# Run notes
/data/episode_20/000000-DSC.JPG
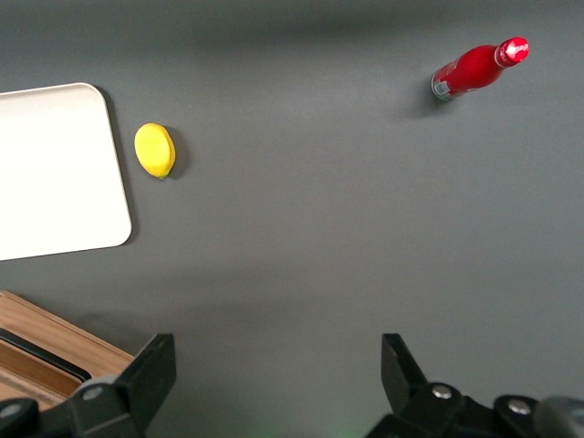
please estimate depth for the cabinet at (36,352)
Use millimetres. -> 513 millimetres
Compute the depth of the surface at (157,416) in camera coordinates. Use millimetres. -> 674 millimetres
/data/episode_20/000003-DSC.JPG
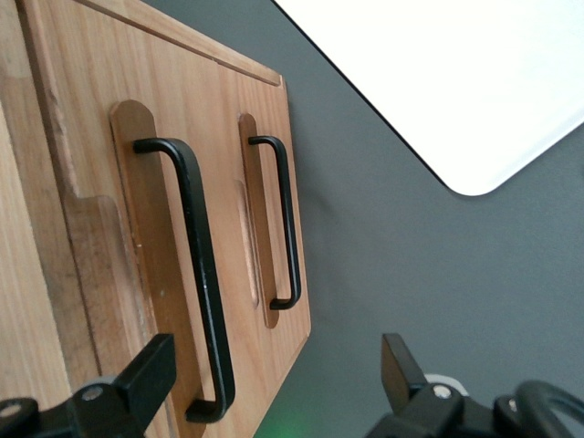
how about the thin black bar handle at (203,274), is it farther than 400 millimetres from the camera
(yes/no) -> no
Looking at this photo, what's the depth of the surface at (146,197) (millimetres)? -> 192 millimetres
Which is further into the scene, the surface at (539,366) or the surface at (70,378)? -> the surface at (539,366)
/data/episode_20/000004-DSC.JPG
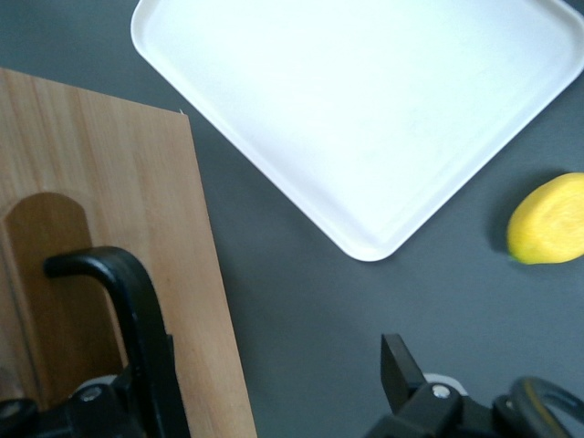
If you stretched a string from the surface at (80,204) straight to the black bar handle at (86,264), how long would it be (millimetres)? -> 41 millimetres
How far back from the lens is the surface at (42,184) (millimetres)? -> 133 millimetres
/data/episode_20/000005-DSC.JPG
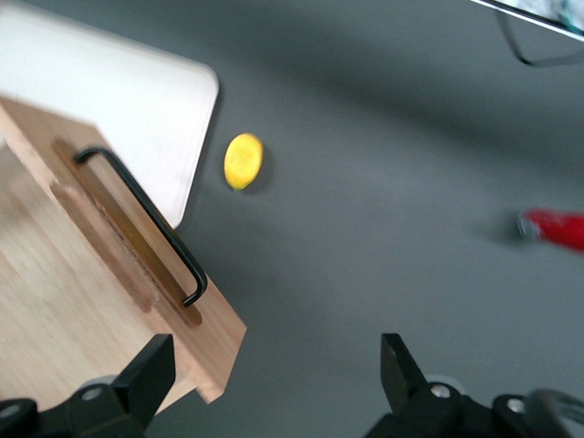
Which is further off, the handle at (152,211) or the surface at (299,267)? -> the surface at (299,267)
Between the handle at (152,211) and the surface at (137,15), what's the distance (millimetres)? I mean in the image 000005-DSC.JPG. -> 463 millimetres
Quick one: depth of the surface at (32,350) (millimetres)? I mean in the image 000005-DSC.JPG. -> 328 millimetres
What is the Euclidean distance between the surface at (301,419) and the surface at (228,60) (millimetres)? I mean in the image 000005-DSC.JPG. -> 627 millimetres
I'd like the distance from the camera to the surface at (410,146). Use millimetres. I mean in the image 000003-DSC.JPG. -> 397 millimetres
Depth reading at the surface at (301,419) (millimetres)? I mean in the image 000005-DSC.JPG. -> 627 millimetres
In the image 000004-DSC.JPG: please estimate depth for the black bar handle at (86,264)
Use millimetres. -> 118 millimetres
